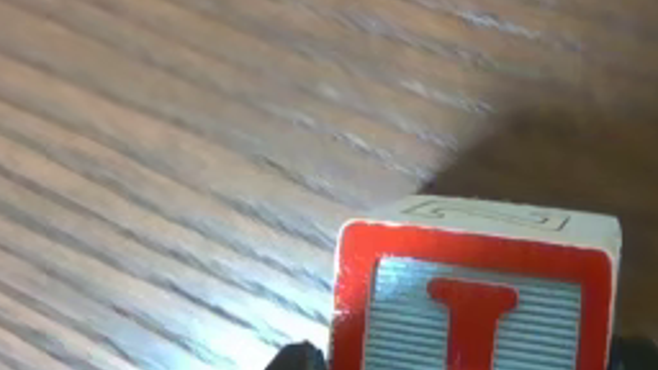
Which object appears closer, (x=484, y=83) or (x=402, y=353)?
(x=402, y=353)

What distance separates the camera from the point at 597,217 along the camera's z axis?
0.350 feet

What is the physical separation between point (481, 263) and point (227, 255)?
5.5 cm

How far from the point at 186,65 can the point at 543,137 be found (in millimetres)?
55

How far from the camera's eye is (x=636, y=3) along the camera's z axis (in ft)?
0.346

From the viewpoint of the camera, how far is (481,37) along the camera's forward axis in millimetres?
113

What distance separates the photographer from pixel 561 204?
0.365 feet

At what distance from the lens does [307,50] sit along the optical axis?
122 mm

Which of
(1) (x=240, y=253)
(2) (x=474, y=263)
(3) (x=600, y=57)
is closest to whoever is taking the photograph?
(2) (x=474, y=263)

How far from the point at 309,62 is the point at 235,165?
1.9 centimetres

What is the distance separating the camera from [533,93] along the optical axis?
11.1 centimetres

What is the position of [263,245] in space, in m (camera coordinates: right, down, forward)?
(-0.009, 0.009, 0.127)

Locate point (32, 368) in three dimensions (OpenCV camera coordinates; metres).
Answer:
(-0.046, 0.028, 0.143)

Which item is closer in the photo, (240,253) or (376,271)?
(376,271)

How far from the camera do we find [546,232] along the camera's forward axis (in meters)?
0.087

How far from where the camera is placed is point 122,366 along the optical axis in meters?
0.137

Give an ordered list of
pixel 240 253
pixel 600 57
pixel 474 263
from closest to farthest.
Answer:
pixel 474 263
pixel 600 57
pixel 240 253

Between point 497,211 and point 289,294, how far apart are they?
3.8 cm

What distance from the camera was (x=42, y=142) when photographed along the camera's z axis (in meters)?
0.139

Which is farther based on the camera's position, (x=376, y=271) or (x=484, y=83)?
(x=484, y=83)

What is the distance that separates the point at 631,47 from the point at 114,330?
0.290 ft

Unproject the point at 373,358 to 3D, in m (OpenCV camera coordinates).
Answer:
(0.005, 0.017, 0.087)

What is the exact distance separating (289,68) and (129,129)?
28 millimetres
